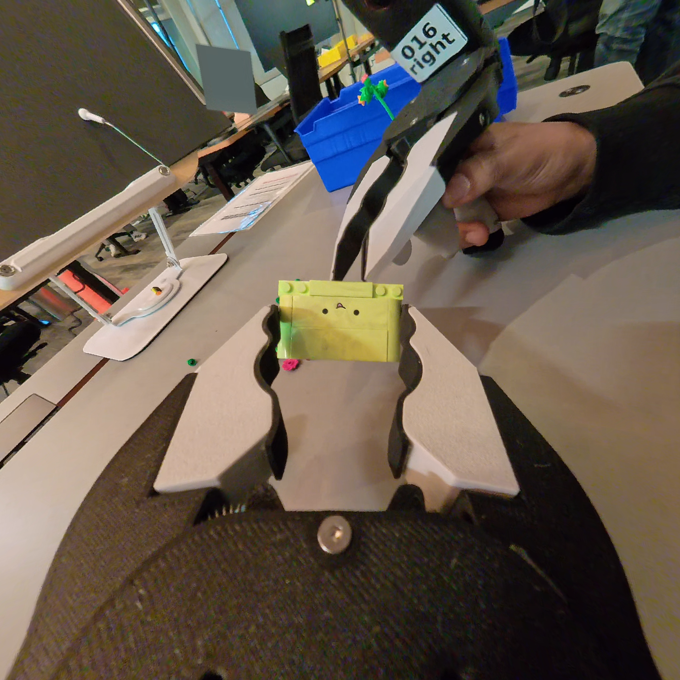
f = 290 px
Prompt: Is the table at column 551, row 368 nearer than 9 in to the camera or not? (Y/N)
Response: Y

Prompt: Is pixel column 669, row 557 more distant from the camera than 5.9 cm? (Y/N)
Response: Y

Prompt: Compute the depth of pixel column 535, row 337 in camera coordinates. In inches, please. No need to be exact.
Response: About 7 in from the camera.

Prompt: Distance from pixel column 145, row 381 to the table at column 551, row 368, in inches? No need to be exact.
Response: I get 15 in.

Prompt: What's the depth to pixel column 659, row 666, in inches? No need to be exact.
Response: 4 in from the camera.

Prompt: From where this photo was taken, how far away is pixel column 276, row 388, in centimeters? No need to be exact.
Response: Maybe 24 cm.

